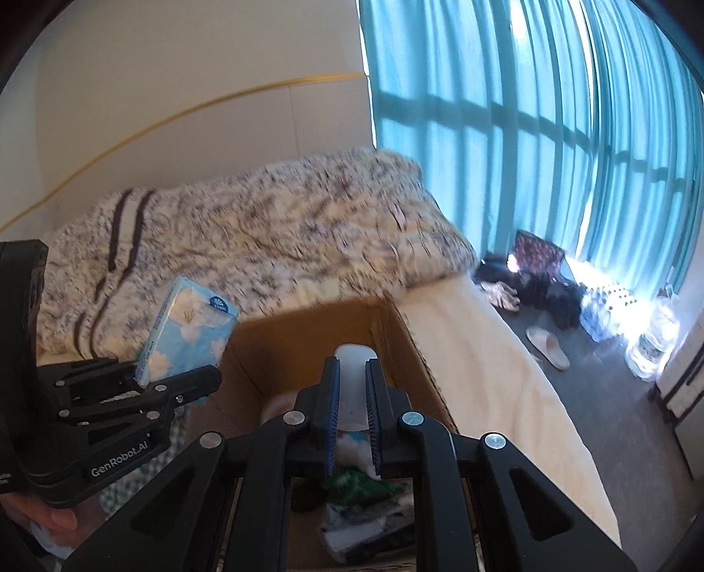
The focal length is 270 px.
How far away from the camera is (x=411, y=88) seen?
3.082ft

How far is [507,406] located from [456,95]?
130.0 centimetres

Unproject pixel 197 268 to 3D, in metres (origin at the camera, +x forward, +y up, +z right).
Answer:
(0.611, 0.070, -0.392)

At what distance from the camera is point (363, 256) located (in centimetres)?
47.5

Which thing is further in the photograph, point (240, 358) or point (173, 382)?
point (240, 358)

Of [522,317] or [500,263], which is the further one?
[500,263]

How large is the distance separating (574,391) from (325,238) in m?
1.202

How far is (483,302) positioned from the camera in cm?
49.2

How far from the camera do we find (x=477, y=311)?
46.9 centimetres

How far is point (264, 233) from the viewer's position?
0.614 meters

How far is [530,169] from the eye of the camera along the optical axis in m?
1.217

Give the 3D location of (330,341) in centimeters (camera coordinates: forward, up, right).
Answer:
(33.6, -5.7, -2.7)

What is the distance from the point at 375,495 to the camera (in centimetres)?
21.9

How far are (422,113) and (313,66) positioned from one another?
1.755 ft

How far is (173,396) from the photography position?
0.117m

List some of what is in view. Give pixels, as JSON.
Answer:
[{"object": "white bar", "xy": [352, 387]}]

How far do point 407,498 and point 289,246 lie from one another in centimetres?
50.1

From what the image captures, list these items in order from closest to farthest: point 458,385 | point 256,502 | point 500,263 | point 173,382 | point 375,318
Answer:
point 256,502 → point 173,382 → point 375,318 → point 458,385 → point 500,263
